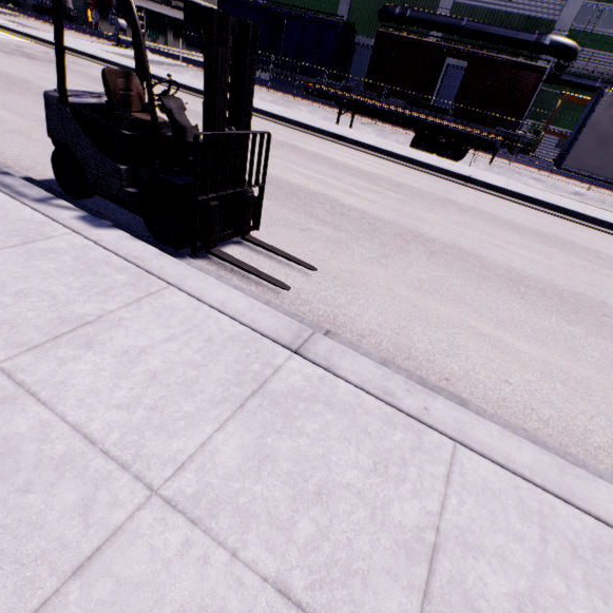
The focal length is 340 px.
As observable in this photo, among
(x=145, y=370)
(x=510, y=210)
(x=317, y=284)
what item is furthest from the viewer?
(x=510, y=210)

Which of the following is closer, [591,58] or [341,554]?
[341,554]

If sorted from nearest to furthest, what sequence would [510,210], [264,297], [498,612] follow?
[498,612], [264,297], [510,210]

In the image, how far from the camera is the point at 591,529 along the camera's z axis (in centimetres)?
184

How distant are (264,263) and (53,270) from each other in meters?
2.05

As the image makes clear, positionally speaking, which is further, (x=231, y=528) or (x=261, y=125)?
(x=261, y=125)

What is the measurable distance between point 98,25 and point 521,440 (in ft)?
182

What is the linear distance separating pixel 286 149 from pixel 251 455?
9828 mm

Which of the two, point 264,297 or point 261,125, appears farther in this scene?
point 261,125

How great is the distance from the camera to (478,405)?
2.75 meters

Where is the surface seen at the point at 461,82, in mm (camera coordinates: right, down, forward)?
(10187, -14618, 21950)

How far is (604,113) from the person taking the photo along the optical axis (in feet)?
40.0

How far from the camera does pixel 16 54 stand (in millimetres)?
13840

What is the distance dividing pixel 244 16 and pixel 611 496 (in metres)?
35.4

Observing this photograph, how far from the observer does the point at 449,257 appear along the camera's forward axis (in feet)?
18.3

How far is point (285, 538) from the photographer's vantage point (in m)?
1.53

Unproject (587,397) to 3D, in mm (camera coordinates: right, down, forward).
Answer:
(2793, 902, 3245)

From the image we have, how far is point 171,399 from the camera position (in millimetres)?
2012

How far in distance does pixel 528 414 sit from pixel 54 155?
19.5 ft

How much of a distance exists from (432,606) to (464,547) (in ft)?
1.13

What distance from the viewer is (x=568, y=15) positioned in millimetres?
21663

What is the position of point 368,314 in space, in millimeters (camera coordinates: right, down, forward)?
(688, 94, 3669)

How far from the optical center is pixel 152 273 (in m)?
3.00
